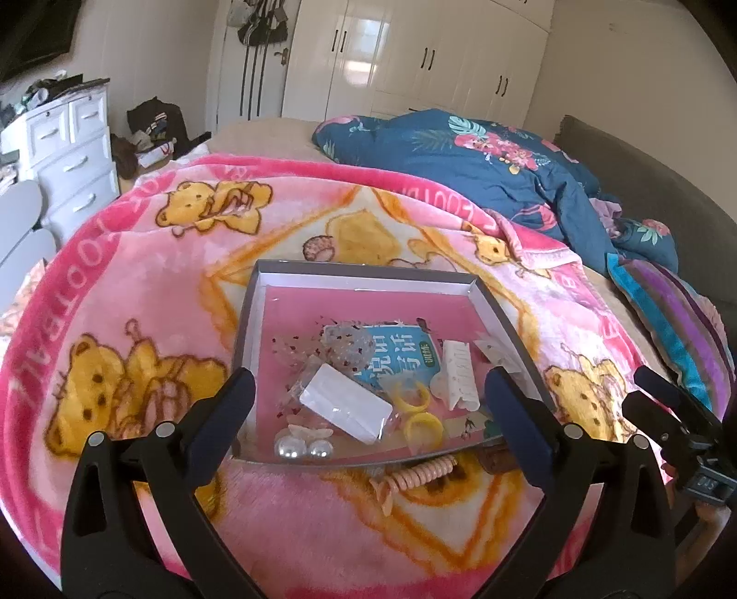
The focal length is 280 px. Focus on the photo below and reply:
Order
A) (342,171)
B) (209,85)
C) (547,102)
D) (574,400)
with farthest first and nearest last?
(209,85), (547,102), (342,171), (574,400)

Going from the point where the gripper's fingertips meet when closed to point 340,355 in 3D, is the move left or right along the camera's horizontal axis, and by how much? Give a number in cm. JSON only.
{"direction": "left", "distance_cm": 2.5}

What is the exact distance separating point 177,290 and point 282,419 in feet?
0.681

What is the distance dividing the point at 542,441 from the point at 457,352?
21.1 cm

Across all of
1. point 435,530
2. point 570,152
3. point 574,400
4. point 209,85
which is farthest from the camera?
point 209,85

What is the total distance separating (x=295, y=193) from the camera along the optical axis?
1.718 ft

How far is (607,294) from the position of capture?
0.568 metres

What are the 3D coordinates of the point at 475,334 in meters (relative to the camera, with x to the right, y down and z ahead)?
(0.139, 0.053, 0.350)

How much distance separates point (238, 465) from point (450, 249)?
0.462 m

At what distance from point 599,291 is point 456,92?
244.4cm

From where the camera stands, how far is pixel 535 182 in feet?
1.956

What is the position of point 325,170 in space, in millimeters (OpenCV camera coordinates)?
(-96, -275, 586)

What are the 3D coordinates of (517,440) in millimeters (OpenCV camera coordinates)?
(49, 48, 75)

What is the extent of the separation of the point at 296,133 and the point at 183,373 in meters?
1.144

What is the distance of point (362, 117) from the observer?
0.921 metres

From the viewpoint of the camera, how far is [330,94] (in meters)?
2.055

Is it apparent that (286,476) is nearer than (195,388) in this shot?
Yes

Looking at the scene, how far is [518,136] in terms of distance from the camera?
0.957 meters

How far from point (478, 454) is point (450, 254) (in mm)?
351

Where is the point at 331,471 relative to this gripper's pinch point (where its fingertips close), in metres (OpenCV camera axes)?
(-0.029, 0.107, 0.064)

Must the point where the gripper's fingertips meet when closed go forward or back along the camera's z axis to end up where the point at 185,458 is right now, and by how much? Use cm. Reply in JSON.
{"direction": "back", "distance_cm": 7.6}

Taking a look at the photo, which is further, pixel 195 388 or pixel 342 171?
pixel 342 171

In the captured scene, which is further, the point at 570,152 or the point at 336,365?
the point at 570,152

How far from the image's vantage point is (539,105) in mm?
2012

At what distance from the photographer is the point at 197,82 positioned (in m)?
1.892

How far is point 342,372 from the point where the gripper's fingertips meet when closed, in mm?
120

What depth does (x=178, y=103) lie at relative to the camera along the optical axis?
5.624 feet
